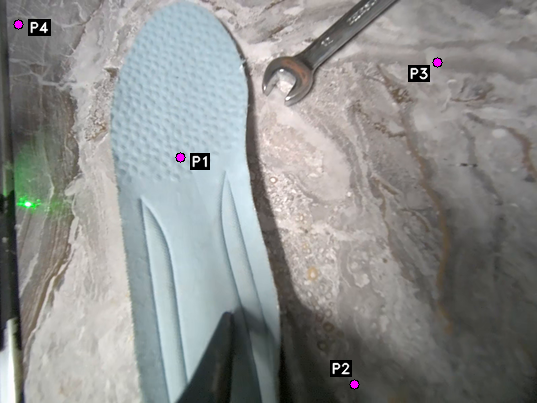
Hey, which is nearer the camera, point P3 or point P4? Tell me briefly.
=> The nearer one is point P3.
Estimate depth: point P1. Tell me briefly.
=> Roughly 11 cm.
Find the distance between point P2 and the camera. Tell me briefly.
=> Somewhere near 9 cm.
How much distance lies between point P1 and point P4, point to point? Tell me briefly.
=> I get 22 cm.
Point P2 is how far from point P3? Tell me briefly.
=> About 15 cm.
